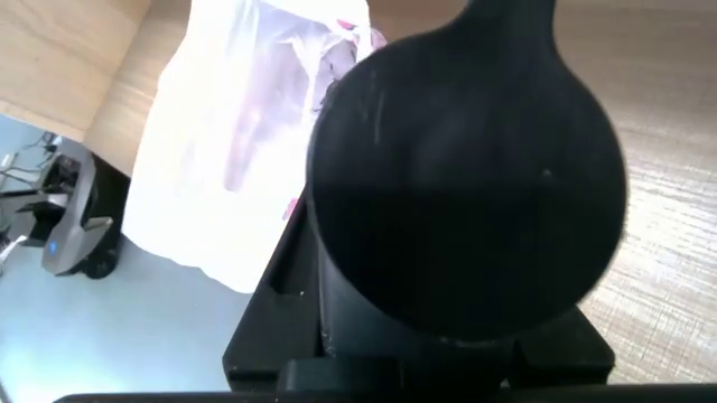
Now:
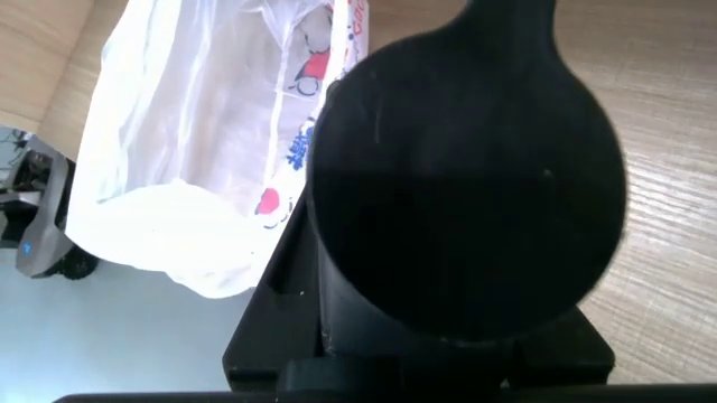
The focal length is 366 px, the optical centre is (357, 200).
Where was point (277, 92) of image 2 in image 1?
[303, 114]
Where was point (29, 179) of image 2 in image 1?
[58, 182]
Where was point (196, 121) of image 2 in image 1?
[231, 137]
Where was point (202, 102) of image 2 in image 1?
[237, 120]
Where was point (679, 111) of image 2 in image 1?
[648, 144]
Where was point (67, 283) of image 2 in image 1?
[89, 282]
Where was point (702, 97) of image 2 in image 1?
[667, 134]
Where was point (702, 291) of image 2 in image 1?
[663, 296]
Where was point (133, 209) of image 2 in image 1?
[180, 213]
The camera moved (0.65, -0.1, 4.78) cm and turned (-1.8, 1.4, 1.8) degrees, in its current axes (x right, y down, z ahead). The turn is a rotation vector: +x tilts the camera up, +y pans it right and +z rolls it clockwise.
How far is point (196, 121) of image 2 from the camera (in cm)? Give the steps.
Match in image 1: (231, 137)
Lens distortion: small
Without the rotation = (231, 137) rotated by (1.8, -1.4, -1.8) degrees = (218, 129)
Shift in x = 218 − 196 = 22 px
Pixels from centre = 218 − 357 = -139 px
Depth = (focal length × move right − pixels from centre × move ahead) ÷ shift = (366 × 0.65 − (-139) × 4.78) ÷ 22 = (237.9 − (-664.42)) ÷ 22 = 902.32 ÷ 22 = 41.0 cm
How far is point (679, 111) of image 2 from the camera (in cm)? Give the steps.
Match in image 1: (648, 144)
Lens distortion: small
Without the rotation = (648, 144) rotated by (1.8, -1.4, -1.8) degrees = (633, 124)
Shift in x = 633 − 679 = -46 px
Pixels from centre = 633 − 357 = 276 px
Depth = (focal length × move right − pixels from centre × move ahead) ÷ shift = (366 × 0.65 − 276 × 4.78) ÷ (-46) = (237.9 − 1319.28) ÷ (-46) = -1081.38 ÷ (-46) = 23.5 cm
